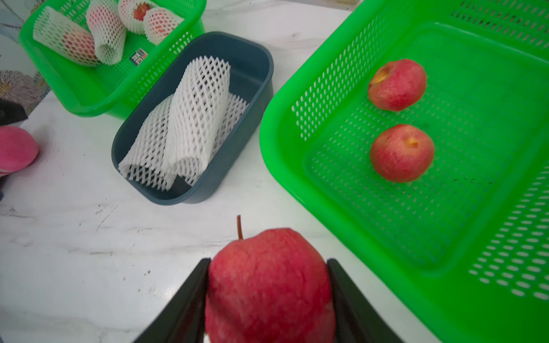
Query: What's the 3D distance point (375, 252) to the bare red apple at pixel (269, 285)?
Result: approx. 0.106 metres
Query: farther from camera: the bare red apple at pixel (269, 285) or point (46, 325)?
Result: point (46, 325)
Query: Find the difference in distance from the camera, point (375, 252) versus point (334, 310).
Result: approx. 0.069 metres
